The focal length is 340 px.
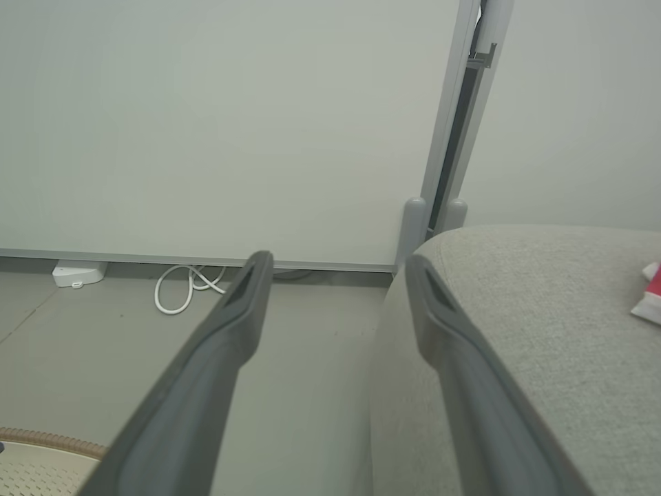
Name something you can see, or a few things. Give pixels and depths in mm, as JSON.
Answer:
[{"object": "small white box", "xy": [79, 273], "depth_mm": 738}, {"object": "post", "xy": [437, 153], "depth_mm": 583}, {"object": "grey seat", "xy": [564, 359], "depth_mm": 190}, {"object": "white partition wall", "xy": [179, 124], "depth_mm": 562}]

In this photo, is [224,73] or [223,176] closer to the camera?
[224,73]

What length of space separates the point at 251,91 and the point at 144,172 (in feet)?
0.82

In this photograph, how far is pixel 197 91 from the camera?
533 millimetres

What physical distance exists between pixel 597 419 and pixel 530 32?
1.763 feet

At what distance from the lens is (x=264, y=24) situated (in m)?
0.48

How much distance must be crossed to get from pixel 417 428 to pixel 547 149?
0.56 meters

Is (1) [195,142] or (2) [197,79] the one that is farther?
(1) [195,142]

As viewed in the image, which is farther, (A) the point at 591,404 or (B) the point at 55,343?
(B) the point at 55,343

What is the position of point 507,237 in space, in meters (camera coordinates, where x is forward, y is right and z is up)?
(0.317, 0.170, 0.010)

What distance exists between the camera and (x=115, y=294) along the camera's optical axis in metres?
0.73

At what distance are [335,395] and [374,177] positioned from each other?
1.249ft

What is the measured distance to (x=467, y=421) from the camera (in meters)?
0.06

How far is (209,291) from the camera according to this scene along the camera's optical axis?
2.451ft

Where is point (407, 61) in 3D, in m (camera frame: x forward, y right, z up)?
(0.503, 0.117, 0.284)

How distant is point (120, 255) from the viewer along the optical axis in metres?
0.71

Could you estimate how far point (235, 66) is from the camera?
51.2 centimetres

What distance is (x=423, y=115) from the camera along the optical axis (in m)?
0.55
